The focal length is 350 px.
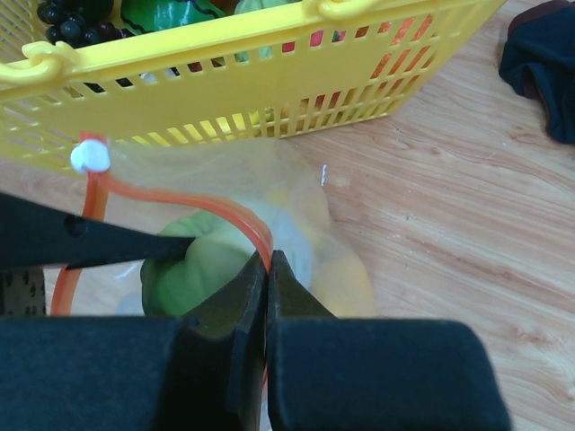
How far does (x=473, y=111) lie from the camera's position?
0.422 metres

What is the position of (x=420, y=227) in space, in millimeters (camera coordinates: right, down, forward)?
(154, 16, 396)

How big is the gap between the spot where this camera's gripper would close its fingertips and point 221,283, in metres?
0.025

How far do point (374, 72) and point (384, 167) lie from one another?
140mm

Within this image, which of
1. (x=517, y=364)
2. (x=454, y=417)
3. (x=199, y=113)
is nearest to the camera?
(x=454, y=417)

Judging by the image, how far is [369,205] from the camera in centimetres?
40.3

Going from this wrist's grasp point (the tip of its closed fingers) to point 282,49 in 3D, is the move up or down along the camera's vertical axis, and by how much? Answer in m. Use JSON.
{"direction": "up", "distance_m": 0.127}

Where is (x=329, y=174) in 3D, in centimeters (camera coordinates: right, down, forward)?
(5.2, -4.5, 41.1)

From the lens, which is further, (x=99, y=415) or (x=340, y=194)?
(x=340, y=194)

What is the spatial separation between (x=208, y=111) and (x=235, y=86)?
4.3 centimetres

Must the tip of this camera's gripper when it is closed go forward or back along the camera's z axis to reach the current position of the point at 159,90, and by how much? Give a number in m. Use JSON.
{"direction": "forward", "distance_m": 0.090}

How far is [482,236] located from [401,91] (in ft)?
0.624

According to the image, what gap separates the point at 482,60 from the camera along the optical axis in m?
0.434

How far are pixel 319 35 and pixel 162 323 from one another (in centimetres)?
23.4

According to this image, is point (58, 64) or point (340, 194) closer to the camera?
point (58, 64)

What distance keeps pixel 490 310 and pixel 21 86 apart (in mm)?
447

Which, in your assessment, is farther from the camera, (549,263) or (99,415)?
(549,263)

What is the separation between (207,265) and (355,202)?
27.5 cm

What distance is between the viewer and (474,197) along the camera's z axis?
15.81 inches

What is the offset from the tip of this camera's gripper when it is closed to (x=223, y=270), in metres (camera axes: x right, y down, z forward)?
(-0.021, 0.006, 0.006)

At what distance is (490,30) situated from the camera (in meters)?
0.442

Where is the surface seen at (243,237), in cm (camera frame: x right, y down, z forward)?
(-2.0, 1.1, 16.4)

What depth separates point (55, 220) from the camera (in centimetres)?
11.1

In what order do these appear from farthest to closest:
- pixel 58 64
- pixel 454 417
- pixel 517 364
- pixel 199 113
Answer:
pixel 517 364
pixel 199 113
pixel 58 64
pixel 454 417

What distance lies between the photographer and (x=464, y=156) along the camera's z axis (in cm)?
41.1

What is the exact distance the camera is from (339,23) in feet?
0.634

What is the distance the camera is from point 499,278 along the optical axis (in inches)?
15.08
